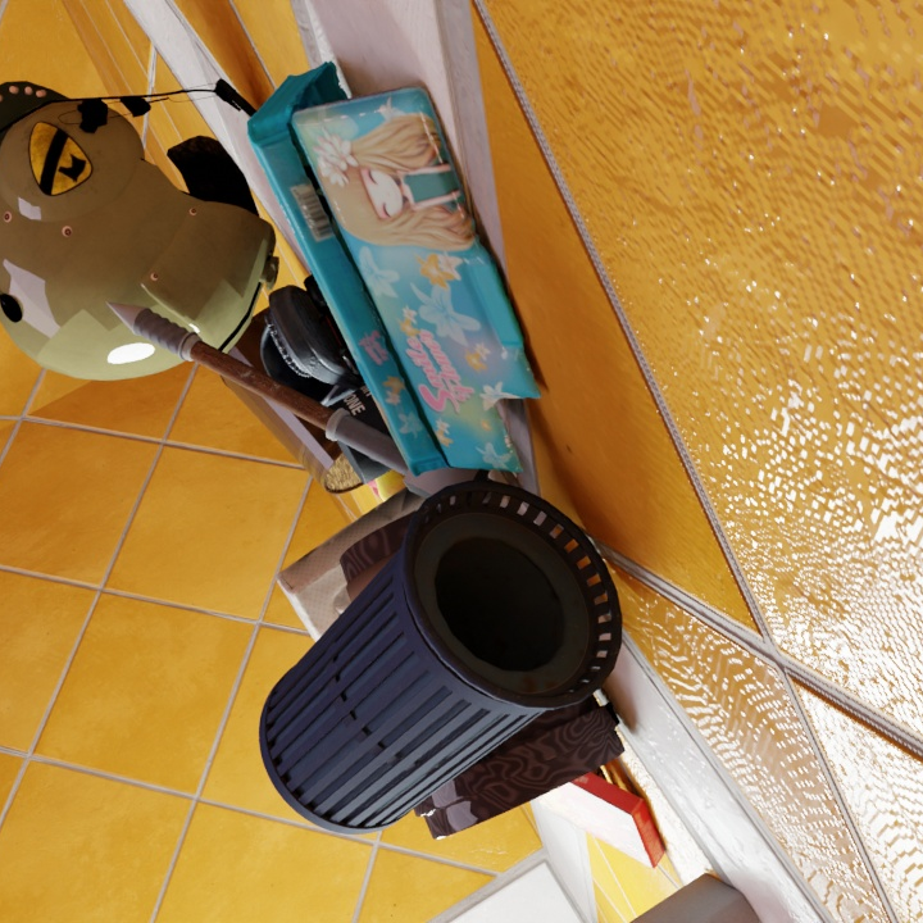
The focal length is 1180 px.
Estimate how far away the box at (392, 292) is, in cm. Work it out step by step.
Edges: (319, 64), (512, 472)
True size across the view ≈ 24.7 cm
Size in the image = √((512 - 319)² + (472 - 64)²) = 451 px
Distance from the camera = focal length × true size / size in the image = 1180 × 24.7 / 451 = 64.6 cm
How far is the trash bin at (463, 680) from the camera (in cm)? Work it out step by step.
Edges: (259, 721), (614, 721)
True size across the view ≈ 22.2 cm
Size in the image = 614 - 259 = 355 px
Distance from the camera = focal length × true size / size in the image = 1180 × 22.2 / 355 = 73.8 cm
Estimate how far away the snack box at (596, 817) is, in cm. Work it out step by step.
Edges: (552, 790), (664, 854)
True size across the view ≈ 11.9 cm
Size in the image = √((664 - 552)² + (854 - 790)²) = 129 px
Distance from the camera = focal length × true size / size in the image = 1180 × 11.9 / 129 = 108.9 cm
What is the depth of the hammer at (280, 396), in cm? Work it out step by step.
Edges: (109, 306), (463, 482)
True size across the view ≈ 28.0 cm
Size in the image = √((463 - 109)² + (482 - 306)²) = 395 px
Distance from the camera = focal length × true size / size in the image = 1180 × 28.0 / 395 = 83.6 cm
